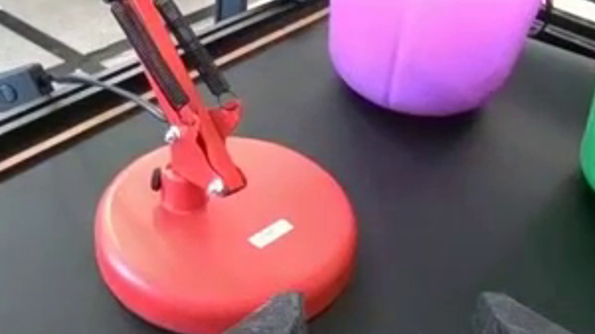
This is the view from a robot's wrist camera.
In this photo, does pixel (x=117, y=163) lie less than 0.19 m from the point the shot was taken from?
No
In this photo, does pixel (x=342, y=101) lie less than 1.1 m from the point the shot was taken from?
Yes
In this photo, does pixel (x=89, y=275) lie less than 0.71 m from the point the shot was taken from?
Yes
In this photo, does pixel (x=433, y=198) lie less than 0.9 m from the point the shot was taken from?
Yes
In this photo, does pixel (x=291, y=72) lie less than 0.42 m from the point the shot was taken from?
No
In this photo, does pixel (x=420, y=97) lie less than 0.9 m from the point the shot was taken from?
Yes
